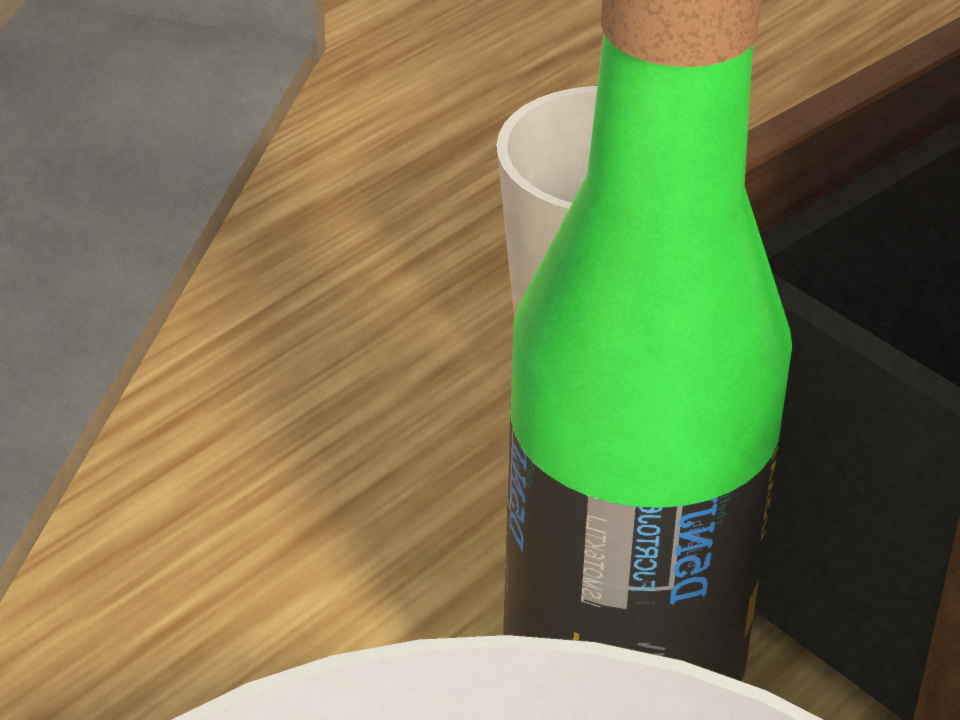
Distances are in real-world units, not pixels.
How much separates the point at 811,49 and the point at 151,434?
32.2 cm

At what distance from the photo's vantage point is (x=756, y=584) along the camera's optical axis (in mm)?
478

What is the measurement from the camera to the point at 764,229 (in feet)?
1.696

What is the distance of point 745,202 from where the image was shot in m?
0.417

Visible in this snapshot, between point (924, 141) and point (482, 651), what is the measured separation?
220 mm

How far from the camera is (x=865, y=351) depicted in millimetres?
481

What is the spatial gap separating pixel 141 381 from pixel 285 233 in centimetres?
8.8

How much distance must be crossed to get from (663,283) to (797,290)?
3.84 inches

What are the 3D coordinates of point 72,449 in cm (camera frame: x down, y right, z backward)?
(2.6, -11.9, -60.3)

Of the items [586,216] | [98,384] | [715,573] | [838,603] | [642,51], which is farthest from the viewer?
[98,384]

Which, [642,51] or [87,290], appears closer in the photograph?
[642,51]

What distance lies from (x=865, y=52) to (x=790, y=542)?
12.68 inches

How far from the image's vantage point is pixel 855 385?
48.6cm

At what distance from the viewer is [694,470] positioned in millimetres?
430

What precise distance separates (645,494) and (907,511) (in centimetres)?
9.0

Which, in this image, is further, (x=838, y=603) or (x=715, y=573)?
(x=838, y=603)

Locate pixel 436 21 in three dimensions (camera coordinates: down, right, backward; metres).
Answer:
(-0.133, -0.017, -0.812)

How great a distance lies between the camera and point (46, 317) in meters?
0.650

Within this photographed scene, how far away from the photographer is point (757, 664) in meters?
0.555

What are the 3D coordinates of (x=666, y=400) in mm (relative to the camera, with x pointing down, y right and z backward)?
(8, 38, -419)

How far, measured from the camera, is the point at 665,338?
16.30 inches

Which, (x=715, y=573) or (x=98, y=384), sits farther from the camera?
(x=98, y=384)

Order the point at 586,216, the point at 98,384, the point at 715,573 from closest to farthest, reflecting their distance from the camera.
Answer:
the point at 586,216 < the point at 715,573 < the point at 98,384
